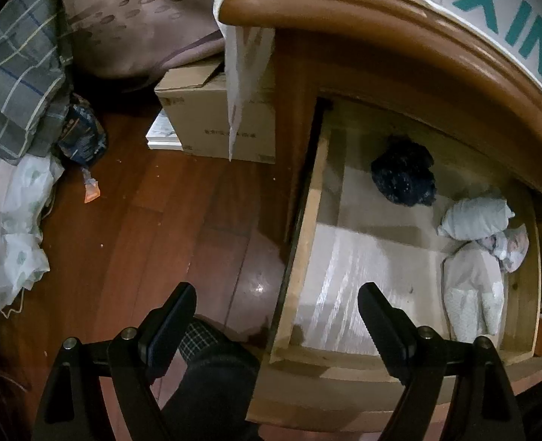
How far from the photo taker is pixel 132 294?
474 millimetres

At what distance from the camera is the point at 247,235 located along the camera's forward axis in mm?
526

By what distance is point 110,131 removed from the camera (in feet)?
2.19

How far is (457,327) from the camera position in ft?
0.60

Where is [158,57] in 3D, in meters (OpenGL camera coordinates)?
(-0.282, 0.403, -0.424)

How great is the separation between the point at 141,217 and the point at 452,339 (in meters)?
0.68

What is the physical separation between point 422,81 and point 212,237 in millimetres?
496

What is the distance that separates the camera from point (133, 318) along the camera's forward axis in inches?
17.88

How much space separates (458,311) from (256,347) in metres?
0.39

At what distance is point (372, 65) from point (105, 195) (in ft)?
2.40

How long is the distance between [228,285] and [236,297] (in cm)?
3.2

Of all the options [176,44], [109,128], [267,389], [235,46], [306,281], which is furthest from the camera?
[109,128]

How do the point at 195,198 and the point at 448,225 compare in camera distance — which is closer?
the point at 448,225

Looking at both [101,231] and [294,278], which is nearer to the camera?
[294,278]

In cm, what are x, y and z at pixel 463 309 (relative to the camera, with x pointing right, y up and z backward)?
(22.3, -10.4, -18.5)

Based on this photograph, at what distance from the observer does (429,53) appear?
0.201 feet

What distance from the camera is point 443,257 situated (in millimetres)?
230

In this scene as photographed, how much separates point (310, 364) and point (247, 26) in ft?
0.70

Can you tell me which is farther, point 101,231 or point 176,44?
point 101,231

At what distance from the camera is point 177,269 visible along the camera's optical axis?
49.7cm

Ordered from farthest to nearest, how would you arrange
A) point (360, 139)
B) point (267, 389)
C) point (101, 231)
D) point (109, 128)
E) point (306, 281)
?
point (109, 128), point (101, 231), point (360, 139), point (306, 281), point (267, 389)

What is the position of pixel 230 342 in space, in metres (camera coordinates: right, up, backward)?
(-0.082, -0.245, -0.417)

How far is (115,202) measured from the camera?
56.2cm
